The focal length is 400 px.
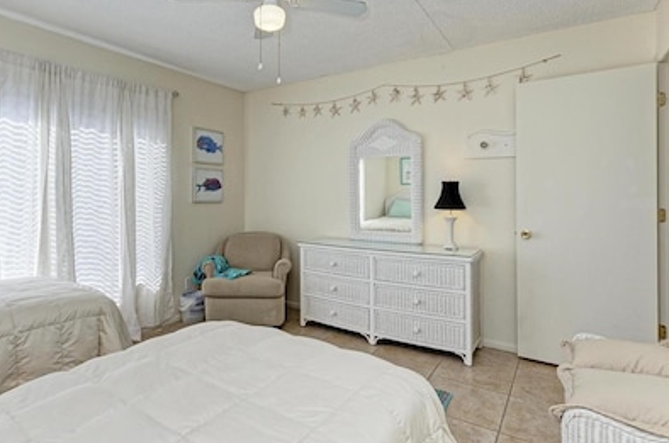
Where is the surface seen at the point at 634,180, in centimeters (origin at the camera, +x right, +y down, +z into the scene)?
(196, -30, 293)

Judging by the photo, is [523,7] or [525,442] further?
[523,7]

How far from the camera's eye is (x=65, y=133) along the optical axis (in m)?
2.81

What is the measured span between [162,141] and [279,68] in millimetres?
1345

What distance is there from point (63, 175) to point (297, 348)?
2.41 meters

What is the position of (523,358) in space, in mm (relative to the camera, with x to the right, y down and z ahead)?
(1404, 1027, 3368)

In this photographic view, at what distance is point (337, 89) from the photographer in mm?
4050

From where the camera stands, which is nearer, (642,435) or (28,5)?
(642,435)

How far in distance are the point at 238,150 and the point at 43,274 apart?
94.8 inches

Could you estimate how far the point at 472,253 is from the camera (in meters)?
3.33

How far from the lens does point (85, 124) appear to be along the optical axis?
2.95m

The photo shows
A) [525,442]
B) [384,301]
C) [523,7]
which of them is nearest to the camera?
[525,442]

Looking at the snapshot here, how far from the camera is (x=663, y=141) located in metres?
2.92

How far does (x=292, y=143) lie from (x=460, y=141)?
5.70 ft

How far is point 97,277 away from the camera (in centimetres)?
313

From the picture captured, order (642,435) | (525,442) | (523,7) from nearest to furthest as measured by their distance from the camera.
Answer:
1. (642,435)
2. (525,442)
3. (523,7)

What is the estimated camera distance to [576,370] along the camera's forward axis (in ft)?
6.09

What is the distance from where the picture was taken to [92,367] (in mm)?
1411

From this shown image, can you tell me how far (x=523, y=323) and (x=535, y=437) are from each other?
110 cm

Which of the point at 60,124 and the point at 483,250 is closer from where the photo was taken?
the point at 60,124

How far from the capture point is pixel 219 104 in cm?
424

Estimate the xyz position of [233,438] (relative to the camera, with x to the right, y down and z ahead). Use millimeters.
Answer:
(-282, 574, 1089)

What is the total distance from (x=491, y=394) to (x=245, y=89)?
3.72 meters
